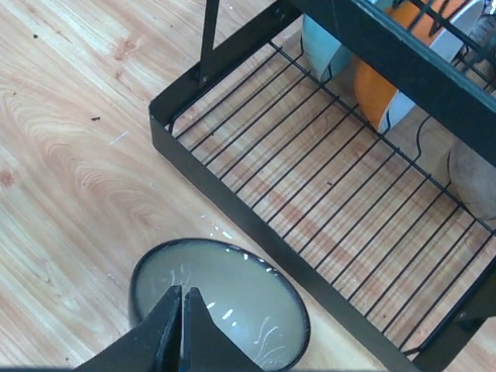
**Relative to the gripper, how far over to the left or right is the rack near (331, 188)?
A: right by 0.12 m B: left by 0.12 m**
A: right by 0.12 m

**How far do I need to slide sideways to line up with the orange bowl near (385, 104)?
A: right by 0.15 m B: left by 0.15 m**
A: right by 0.15 m

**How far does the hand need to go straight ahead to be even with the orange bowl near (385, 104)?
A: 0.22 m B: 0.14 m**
A: 0.22 m

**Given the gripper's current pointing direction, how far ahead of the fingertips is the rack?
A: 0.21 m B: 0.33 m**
A: 0.21 m

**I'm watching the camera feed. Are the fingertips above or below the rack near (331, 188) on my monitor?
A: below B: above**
A: below

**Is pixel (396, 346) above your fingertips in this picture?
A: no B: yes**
A: no

